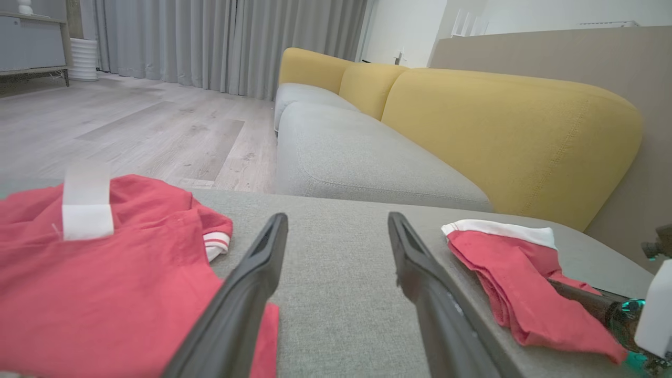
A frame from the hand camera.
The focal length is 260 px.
In this photo, of the yellow backrest at <498, 125> and the crumpled cloth at <105, 273>, the more distant one is the yellow backrest.
Between the yellow backrest at <498, 125> and the crumpled cloth at <105, 273>, the distance is 36.7 inches.
From the viewpoint of this photo, the point at <358, 241> is 11.8 inches away.
